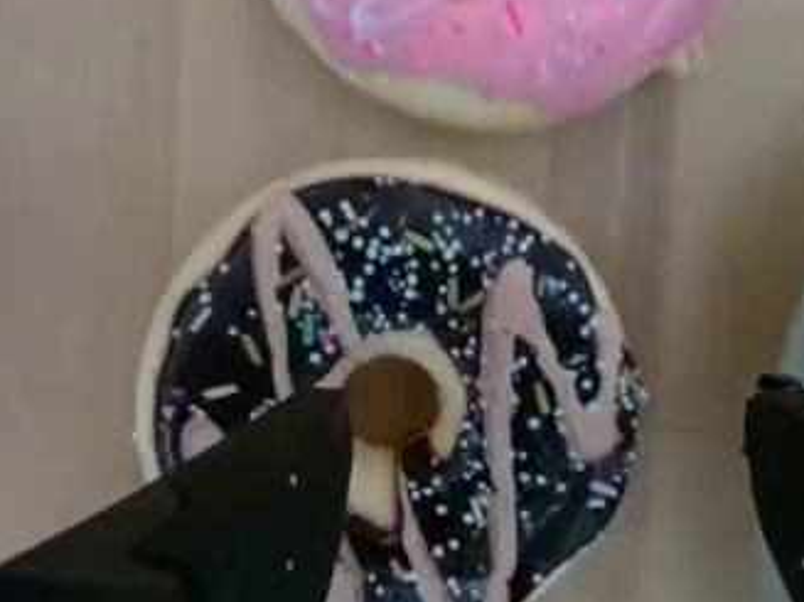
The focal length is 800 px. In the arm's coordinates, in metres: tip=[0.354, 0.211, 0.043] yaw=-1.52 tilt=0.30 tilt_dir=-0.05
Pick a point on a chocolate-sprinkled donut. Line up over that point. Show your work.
Chocolate-sprinkled donut: pixel (397, 401)
Spot straight below the gripper: (540, 386)
Gap right in the picture ≈ -0.022 m
Gap up in the picture ≈ -0.003 m
Picture right, in the arm's axes = (cos(yaw), sin(yaw)) = (cos(-1.52), sin(-1.52)) = (0.051, -0.999)
Picture up, in the arm's axes = (-sin(yaw), cos(yaw)) = (0.999, 0.051)
Move = gap right × picture right + gap up × picture up = -0.022 × (0.051, -0.999) + (-0.003) × (0.999, 0.051) = (-0.004, 0.022) m
New position = tip + move = (0.354, 0.211) + (-0.004, 0.022) = (0.350, 0.233) m
Length of the move = √((-0.004)² + 0.022²) = 0.022 m
Lined up already (within 0.02 m)? 0.022 ≥ 0.02, so no
